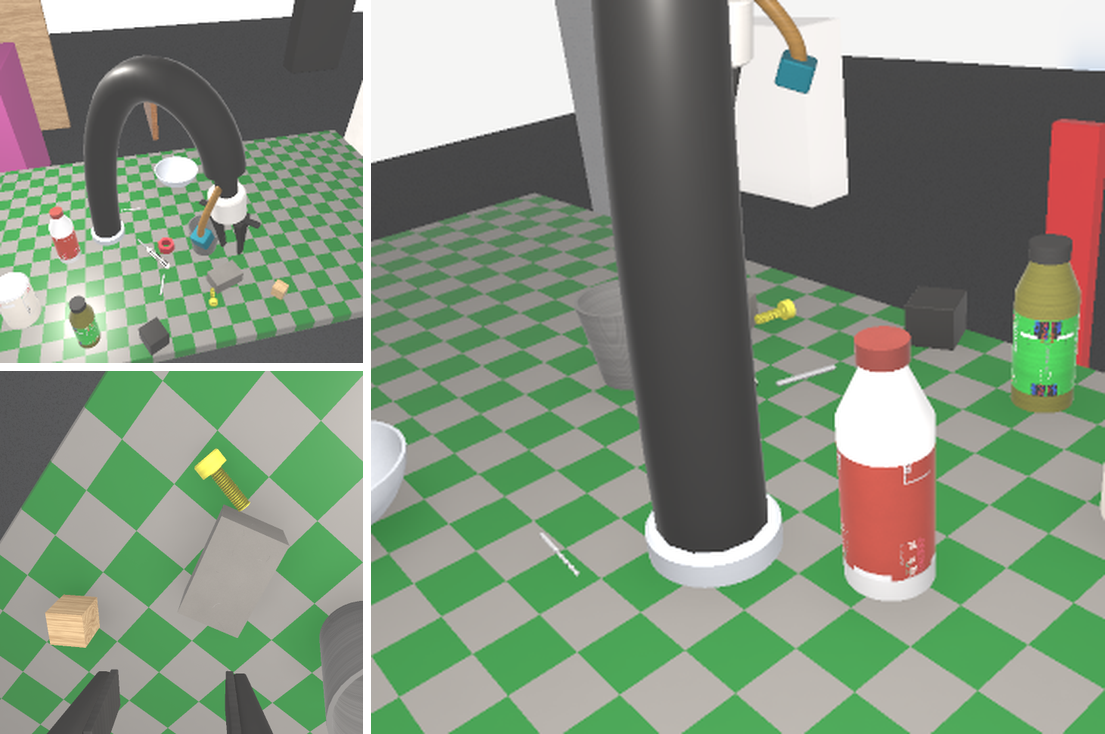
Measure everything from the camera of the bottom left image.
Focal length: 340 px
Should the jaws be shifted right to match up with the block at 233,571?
Yes
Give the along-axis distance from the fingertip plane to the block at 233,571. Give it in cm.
Around 10.9 centimetres
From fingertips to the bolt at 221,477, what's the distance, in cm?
Around 13.8 centimetres
